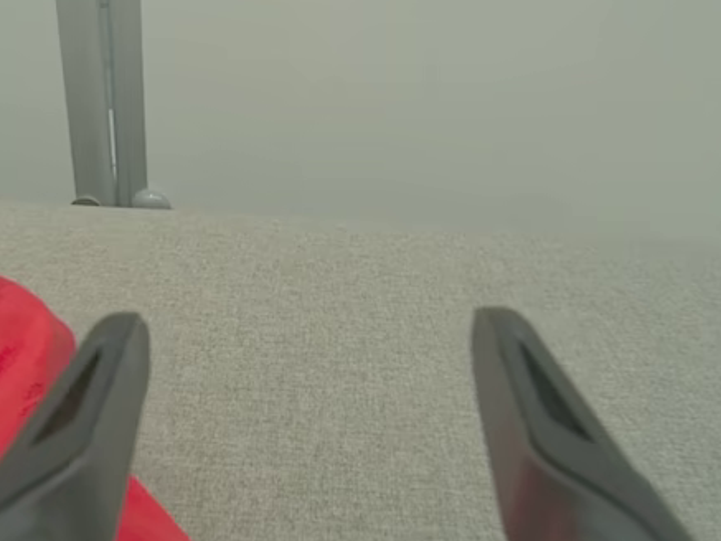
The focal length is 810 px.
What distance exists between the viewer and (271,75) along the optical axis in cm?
75.5

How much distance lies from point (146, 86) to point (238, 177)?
0.125 metres

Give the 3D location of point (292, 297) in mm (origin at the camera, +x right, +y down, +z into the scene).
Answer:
(-32, 13, 391)

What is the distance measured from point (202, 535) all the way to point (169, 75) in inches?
22.78

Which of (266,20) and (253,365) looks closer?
(253,365)

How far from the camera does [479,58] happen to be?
0.753m

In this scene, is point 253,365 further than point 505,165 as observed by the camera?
No

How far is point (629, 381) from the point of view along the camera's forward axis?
363mm

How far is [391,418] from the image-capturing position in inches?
12.54

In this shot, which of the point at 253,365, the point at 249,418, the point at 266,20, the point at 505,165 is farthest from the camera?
the point at 505,165

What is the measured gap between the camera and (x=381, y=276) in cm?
42.3

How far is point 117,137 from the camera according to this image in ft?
2.553

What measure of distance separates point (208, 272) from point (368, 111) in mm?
408

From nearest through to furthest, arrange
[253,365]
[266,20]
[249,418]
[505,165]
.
[249,418] < [253,365] < [266,20] < [505,165]

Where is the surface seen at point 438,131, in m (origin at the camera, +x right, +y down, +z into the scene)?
(0.073, -0.132, 0.785)

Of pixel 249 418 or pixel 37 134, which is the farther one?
pixel 37 134

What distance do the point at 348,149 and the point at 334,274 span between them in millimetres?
389

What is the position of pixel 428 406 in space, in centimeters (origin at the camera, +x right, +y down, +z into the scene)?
(2.7, 5.4, 32.7)

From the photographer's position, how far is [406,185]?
81.2 cm

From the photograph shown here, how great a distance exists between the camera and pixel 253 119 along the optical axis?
0.776m

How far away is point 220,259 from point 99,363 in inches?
12.97

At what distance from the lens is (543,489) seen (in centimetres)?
8.3

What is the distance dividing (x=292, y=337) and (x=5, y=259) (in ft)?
0.509
